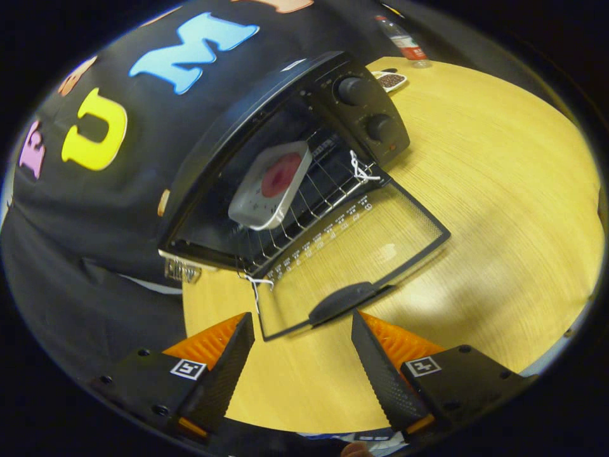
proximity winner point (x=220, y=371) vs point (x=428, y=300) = point (x=220, y=371)
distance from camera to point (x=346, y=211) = 10.6 inches
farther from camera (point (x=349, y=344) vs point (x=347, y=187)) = point (x=347, y=187)
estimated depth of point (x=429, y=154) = 9.0 inches
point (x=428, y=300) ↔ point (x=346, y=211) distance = 6.5 inches
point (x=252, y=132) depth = 6.5 inches
